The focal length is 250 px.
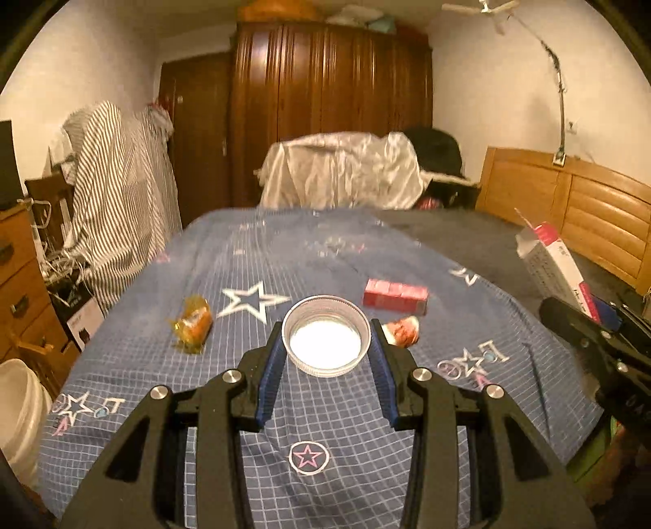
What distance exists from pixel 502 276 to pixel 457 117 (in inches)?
73.75

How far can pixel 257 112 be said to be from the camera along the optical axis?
5.549ft

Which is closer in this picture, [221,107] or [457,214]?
[457,214]

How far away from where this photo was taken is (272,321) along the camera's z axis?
0.42 m

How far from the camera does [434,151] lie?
1697 millimetres

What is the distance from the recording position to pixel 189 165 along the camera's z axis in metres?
2.12

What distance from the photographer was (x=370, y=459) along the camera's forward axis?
0.20 m

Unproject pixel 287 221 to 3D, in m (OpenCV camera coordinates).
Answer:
(-0.168, -0.209, 1.026)

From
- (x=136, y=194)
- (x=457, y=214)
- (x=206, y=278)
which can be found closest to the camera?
(x=206, y=278)

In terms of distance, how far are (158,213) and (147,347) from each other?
1454mm

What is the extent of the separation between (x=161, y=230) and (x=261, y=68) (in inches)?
60.51

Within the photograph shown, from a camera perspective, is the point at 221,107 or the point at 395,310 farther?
the point at 221,107

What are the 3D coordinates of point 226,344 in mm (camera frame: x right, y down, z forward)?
(-154, 112, 349)

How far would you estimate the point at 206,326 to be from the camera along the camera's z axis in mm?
362

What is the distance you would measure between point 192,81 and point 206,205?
1427 millimetres

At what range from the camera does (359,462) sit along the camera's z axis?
199mm

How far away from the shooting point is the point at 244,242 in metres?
0.78

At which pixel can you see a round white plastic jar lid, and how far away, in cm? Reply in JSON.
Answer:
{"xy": [325, 336], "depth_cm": 11.3}

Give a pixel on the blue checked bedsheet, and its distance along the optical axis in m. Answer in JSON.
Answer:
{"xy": [366, 467], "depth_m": 0.195}
